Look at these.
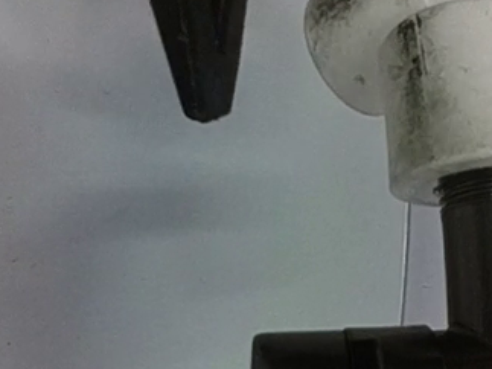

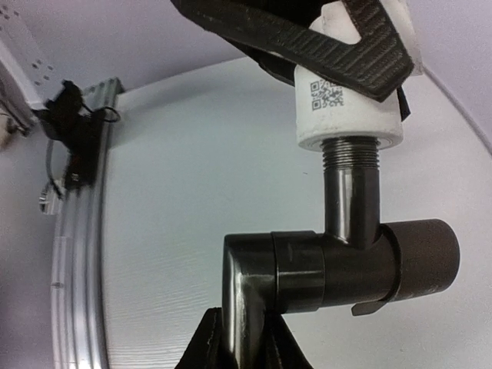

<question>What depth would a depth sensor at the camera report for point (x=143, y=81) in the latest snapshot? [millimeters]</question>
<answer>589 millimeters</answer>
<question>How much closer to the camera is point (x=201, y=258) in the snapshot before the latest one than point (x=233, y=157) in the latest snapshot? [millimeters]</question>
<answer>112 millimeters</answer>
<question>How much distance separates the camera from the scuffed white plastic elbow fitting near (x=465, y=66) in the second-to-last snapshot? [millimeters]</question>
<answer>79 millimeters</answer>
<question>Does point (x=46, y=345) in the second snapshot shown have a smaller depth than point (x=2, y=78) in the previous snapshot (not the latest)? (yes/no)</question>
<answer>No</answer>
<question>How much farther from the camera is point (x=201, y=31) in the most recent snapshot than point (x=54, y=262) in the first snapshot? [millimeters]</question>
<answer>274 millimeters</answer>
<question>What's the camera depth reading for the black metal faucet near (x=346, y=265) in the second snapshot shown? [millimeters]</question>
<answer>72 millimeters</answer>
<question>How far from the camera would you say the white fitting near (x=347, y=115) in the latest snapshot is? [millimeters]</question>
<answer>70 millimeters</answer>
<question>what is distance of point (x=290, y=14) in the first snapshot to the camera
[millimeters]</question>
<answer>369 millimeters</answer>
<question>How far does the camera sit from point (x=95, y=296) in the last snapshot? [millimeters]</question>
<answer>321 millimeters</answer>
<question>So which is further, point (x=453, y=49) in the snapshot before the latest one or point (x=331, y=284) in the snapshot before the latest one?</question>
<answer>Point (x=331, y=284) in the snapshot before the latest one</answer>
